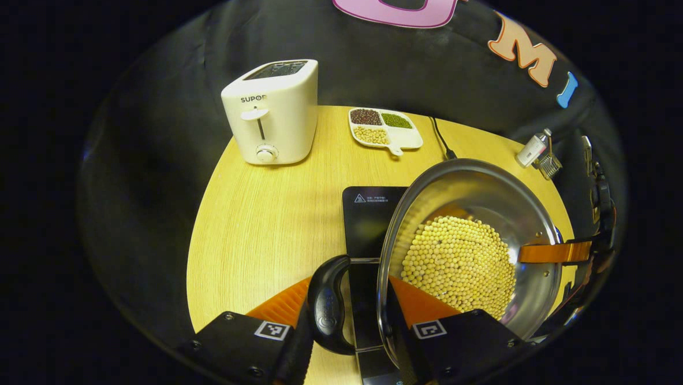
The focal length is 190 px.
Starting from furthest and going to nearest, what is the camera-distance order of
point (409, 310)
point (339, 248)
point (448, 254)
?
point (339, 248), point (448, 254), point (409, 310)

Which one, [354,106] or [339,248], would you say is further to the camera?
[354,106]

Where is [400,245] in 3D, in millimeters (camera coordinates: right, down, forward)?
(57, 58, 165)

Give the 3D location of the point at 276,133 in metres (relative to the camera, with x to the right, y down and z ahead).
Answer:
(-0.088, -0.091, 0.227)

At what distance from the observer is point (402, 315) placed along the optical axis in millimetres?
71

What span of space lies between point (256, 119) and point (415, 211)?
0.22 meters

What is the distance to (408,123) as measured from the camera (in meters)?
0.40

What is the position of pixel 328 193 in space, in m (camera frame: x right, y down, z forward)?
(-0.019, 0.002, 0.268)

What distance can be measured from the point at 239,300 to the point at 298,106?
0.28 m

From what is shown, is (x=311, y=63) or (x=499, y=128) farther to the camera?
(x=499, y=128)

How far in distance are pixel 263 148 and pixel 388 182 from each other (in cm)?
20.4

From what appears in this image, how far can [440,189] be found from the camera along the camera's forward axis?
0.542 ft

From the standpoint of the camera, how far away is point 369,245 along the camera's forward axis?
0.18 meters

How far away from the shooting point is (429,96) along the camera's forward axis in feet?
1.26

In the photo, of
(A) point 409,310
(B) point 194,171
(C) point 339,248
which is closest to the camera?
(A) point 409,310

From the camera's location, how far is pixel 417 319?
0.07 metres

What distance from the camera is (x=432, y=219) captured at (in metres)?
0.19

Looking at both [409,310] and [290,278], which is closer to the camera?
[409,310]

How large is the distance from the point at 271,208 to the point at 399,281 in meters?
0.19

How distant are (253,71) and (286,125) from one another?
0.15m

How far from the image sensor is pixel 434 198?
171 millimetres

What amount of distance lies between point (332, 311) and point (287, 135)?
23.4cm

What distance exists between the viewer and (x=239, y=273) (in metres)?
0.18
